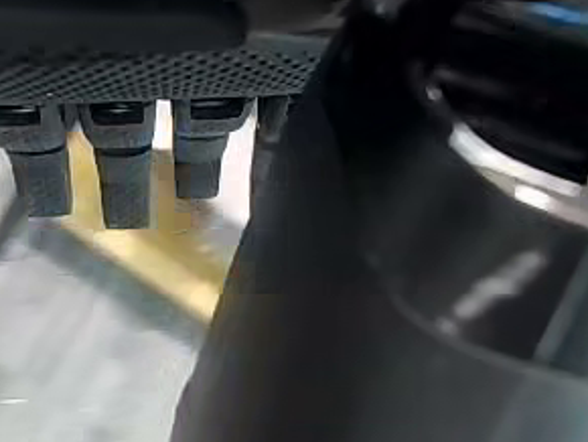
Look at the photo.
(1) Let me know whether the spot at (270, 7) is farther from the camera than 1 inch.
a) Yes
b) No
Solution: a
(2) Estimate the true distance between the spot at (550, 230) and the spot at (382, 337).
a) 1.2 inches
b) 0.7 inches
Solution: b
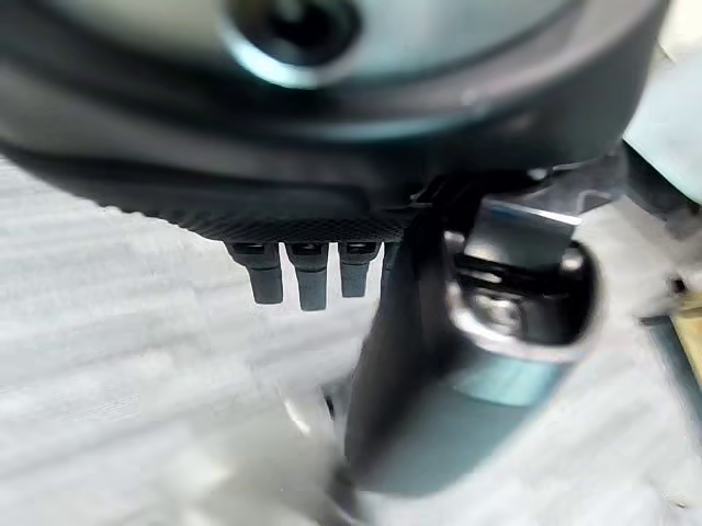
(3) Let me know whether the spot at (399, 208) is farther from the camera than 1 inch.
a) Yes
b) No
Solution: a
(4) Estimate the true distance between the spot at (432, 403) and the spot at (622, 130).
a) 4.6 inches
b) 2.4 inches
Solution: b
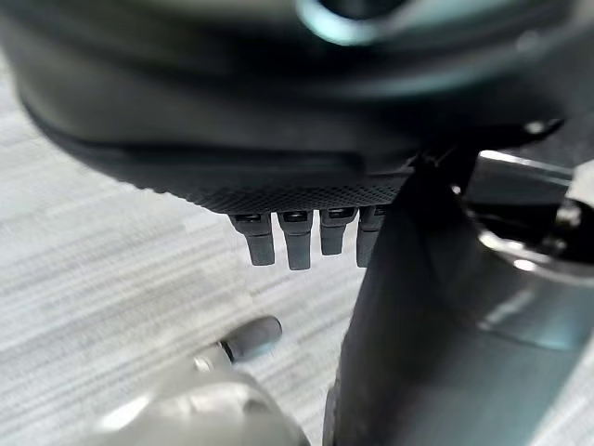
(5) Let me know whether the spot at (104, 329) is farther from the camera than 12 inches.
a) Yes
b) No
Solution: a
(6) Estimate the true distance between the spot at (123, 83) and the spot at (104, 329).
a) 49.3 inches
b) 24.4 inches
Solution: b
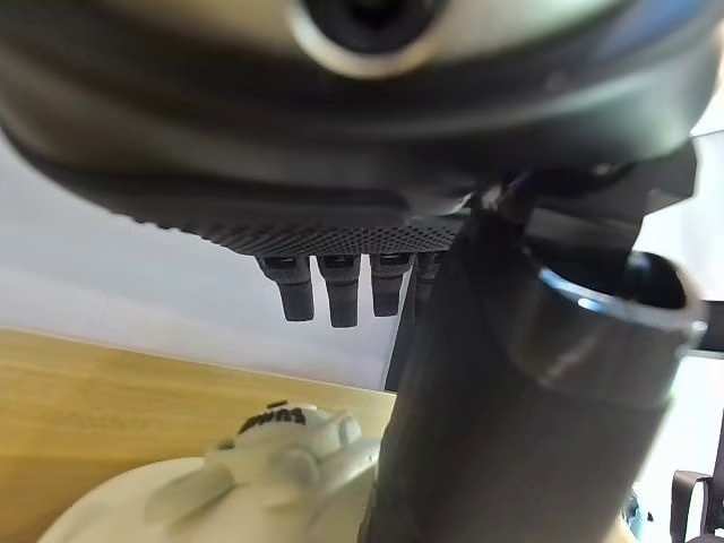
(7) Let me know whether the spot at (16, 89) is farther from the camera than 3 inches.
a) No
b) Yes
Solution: a
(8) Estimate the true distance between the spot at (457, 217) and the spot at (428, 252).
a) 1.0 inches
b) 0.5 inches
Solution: a
